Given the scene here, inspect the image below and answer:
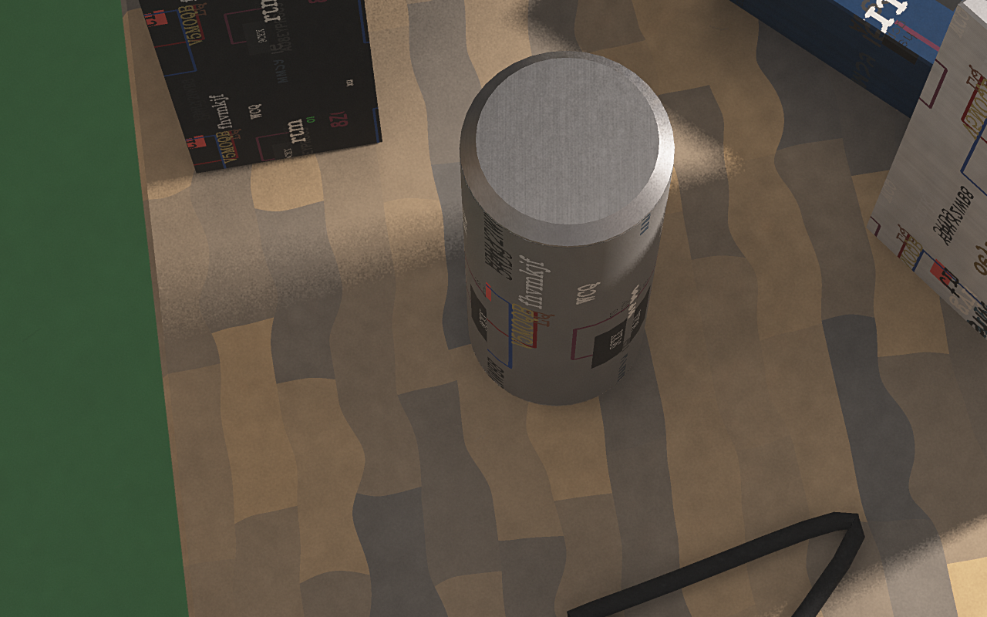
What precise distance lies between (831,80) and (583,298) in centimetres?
16.6

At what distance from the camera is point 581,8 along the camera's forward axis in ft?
2.236

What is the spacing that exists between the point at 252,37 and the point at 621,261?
0.426 feet

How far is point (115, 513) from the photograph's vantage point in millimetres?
1579

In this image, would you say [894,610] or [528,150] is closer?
[528,150]

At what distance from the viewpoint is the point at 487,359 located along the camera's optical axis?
2.031 feet

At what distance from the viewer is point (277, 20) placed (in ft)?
1.905

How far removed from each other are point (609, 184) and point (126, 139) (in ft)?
4.006

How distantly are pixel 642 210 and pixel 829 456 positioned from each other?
0.483 feet

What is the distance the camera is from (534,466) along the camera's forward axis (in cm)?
62.8

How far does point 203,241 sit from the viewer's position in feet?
2.145

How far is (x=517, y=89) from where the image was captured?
523mm

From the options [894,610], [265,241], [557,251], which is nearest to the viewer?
[557,251]

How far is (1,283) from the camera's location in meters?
1.644

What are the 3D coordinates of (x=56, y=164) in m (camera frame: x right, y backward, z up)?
(-0.347, -1.679, 0.114)

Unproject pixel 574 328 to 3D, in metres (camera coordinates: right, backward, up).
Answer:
(0.022, -0.567, -0.005)

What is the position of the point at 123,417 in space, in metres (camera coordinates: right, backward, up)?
(-0.281, -1.605, -0.083)

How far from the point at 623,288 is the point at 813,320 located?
0.111 metres

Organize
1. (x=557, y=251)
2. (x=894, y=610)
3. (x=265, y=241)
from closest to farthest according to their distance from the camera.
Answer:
1. (x=557, y=251)
2. (x=894, y=610)
3. (x=265, y=241)

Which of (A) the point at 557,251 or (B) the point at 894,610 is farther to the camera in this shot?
(B) the point at 894,610

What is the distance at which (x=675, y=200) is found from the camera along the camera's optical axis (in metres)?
0.658

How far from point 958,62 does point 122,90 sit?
1240 mm

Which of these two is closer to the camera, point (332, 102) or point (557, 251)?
point (557, 251)
